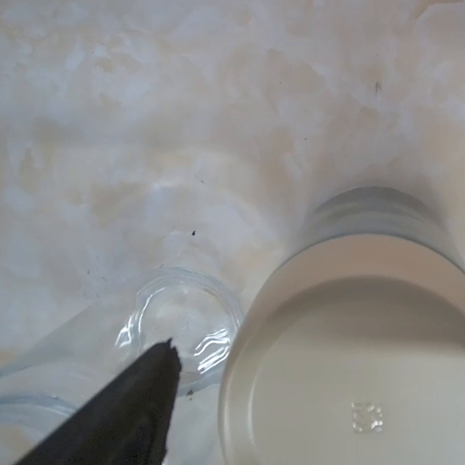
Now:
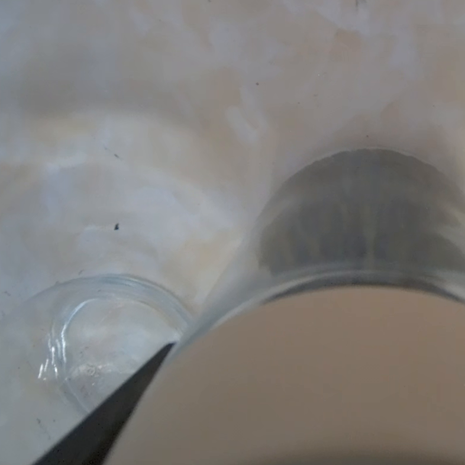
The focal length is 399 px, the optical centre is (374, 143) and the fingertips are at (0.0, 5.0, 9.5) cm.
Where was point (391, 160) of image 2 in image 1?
[393, 192]
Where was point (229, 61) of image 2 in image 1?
[288, 123]
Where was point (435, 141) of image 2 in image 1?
[425, 186]
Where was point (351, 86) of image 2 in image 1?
[368, 144]
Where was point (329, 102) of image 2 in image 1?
[353, 154]
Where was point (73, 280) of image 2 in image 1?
[156, 270]
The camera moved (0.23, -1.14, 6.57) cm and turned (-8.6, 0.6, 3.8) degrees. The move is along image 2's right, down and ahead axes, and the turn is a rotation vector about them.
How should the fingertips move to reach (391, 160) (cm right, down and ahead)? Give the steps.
Match in image 1: (393, 192)
Lens distortion: small, but non-square pixels can throw off triangulation
Estimated depth: about 14.8 cm
Right of the camera = (x - centre x) * depth / focal length = (391 - 374) * 14.8 / 399 = 0.6 cm
Down from the camera = (y - centre y) * depth / focal length = (160 - 143) * 14.8 / 399 = 0.6 cm
From the fingertips = (right, down, depth) - fingertips = (0.6, 0.6, 14.8) - (0.0, 5.0, 9.5) = (0.6, -4.4, 5.3) cm
Would closing now pinch that exact spot? no
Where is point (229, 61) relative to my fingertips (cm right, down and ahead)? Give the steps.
Match in image 1: (288, 123)
Lens distortion: small
Without the rotation = (288, 123) rotated by (8.6, -0.6, -3.8) degrees = (279, 68)
Parallax in x = 279 - 229 = 50 px
Pixels from centre = 279 - 374 = -95 px
Depth = (focal length * move right - pixels from centre * move ahead) / parallax = (399 * 0.23 - (-95) * 6.57) / 50 = (91.77 - (-624.15)) / 50 = 715.92 / 50 = 14.3 cm
Right of the camera: about -5.2 cm
Down from the camera: about -2.7 cm
From the fingertips = (right, down, depth) - fingertips = (-5.2, -2.7, 14.3) - (0.0, 5.0, 9.5) = (-5.2, -7.7, 4.8) cm
Would closing now pinch that exact spot? no
